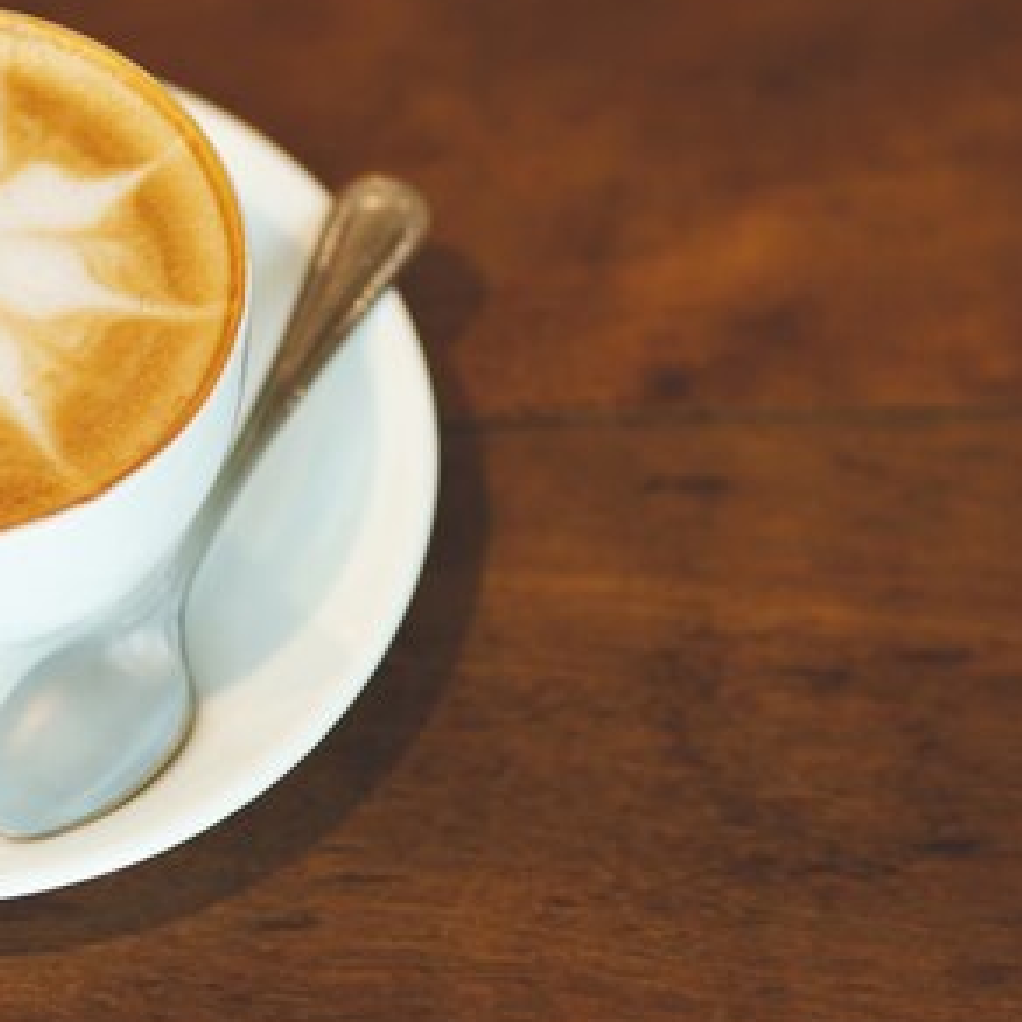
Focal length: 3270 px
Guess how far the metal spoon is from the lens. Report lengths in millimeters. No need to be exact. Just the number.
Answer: 469
